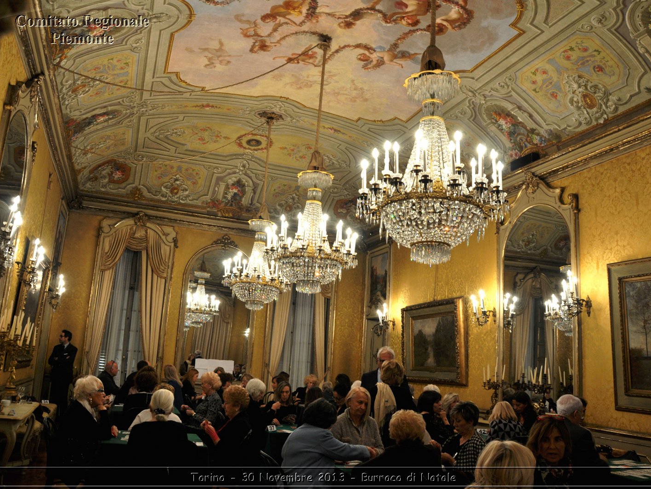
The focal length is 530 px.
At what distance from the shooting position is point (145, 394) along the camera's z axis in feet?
21.1

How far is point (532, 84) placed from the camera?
27.5 ft

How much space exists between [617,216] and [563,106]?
6.29 ft

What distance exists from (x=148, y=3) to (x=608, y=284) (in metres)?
7.52

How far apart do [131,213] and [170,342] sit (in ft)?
11.4

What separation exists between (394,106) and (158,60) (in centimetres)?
422

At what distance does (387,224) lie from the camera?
5854 millimetres

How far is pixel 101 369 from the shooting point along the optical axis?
14.4 m

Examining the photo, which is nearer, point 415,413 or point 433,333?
point 415,413

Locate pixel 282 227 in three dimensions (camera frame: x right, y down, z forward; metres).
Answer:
(-0.73, -0.28, 9.02)

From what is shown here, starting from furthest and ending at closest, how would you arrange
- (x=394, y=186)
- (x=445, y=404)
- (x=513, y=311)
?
(x=513, y=311) > (x=445, y=404) > (x=394, y=186)

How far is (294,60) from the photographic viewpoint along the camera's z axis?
8623 mm

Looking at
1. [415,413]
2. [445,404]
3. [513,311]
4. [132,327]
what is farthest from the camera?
[132,327]

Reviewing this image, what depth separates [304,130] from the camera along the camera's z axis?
448 inches

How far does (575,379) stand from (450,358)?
10.5 ft

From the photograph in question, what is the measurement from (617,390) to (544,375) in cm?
140

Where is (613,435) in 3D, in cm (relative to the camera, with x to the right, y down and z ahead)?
(391, 260, 723)

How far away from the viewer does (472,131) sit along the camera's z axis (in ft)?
32.9

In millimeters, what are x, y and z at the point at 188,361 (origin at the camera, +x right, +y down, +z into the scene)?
(-4054, 3456, 15660)

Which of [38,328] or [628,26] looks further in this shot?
[38,328]

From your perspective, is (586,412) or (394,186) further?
(586,412)

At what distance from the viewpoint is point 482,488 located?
2.81 m

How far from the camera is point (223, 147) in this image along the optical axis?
1251cm
